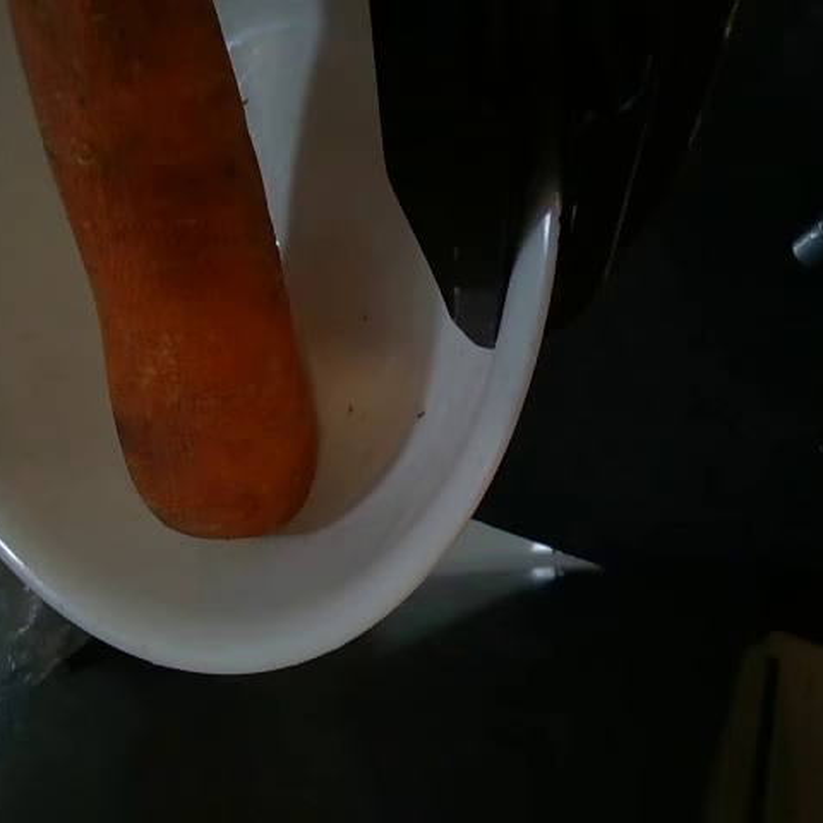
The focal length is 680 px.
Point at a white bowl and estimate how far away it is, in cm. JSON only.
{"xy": [6, 393], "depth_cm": 13.4}
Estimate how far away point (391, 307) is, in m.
0.125
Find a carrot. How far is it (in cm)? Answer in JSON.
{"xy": [139, 110], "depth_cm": 9.1}
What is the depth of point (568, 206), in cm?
6.8
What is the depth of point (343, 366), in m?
0.127
